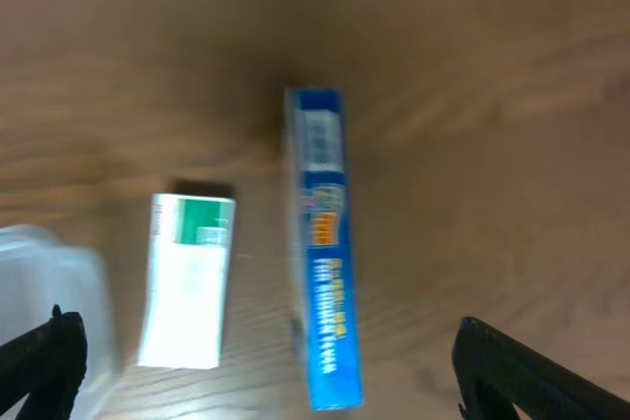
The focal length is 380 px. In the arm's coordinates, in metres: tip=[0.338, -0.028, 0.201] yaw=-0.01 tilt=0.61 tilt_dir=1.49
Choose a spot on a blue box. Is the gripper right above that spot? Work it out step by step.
Blue box: pixel (325, 292)
Where the gripper would land: (257, 299)
Offset right in the picture ≈ 0.034 m
Offset up in the picture ≈ 0.009 m
Picture right, in the arm's axes = (cos(yaw), sin(yaw)) = (cos(-0.01), sin(-0.01)) = (1.000, -0.010)
Picture up, in the arm's axes = (-sin(yaw), cos(yaw)) = (0.010, 1.000)
Move = offset right × picture right + offset up × picture up = 0.034 × (1.000, -0.010) + 0.009 × (0.010, 1.000) = (0.034, 0.009) m
Target = tip + move = (0.338, -0.028) + (0.034, 0.009) = (0.372, -0.019) m
Distance to move = √(0.034² + 0.009²) = 0.035 m
Lined up (within 0.02 m)? 0.035 ≥ 0.02, so no
